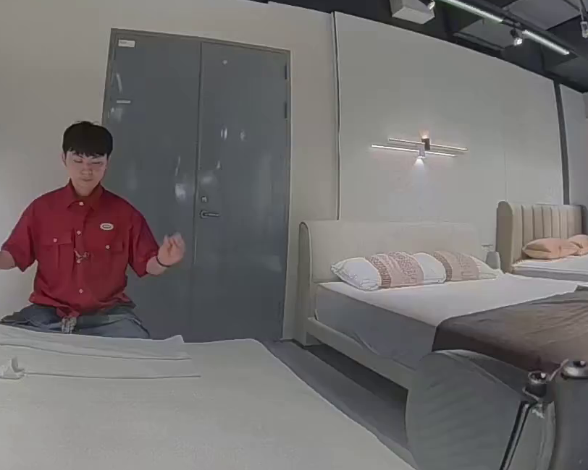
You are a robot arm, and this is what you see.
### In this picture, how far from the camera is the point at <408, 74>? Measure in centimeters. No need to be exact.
363 centimeters.

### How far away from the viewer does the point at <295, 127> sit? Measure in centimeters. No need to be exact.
320 centimeters.

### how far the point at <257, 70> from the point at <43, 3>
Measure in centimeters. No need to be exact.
179 centimeters.

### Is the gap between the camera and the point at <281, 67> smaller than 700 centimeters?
Yes.

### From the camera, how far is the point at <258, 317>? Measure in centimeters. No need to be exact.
314 centimeters.

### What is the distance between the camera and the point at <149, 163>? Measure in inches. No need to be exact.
108 inches.

